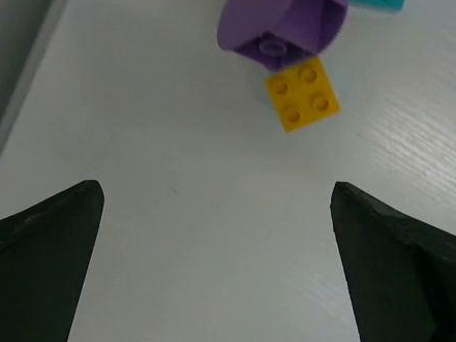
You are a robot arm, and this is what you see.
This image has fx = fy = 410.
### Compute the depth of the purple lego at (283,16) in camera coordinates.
0.177 m.

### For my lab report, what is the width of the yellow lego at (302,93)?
0.030 m.

